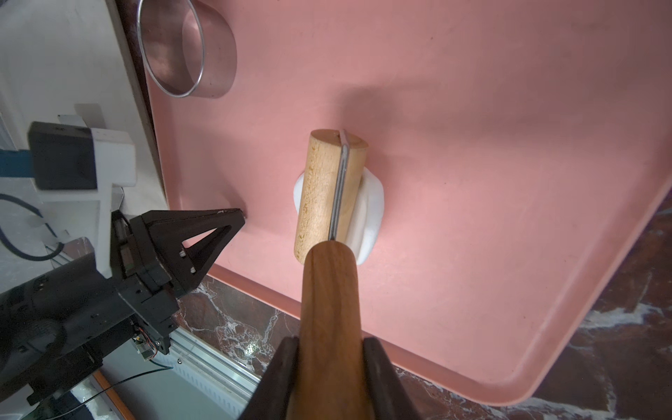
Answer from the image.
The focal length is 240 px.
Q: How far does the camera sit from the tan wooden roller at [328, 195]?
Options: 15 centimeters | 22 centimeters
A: 15 centimeters
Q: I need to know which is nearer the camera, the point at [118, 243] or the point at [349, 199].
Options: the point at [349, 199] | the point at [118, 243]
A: the point at [349, 199]
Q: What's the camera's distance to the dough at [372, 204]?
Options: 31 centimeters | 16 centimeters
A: 16 centimeters
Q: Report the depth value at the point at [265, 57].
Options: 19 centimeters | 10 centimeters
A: 19 centimeters
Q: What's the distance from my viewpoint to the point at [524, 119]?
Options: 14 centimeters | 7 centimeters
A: 14 centimeters
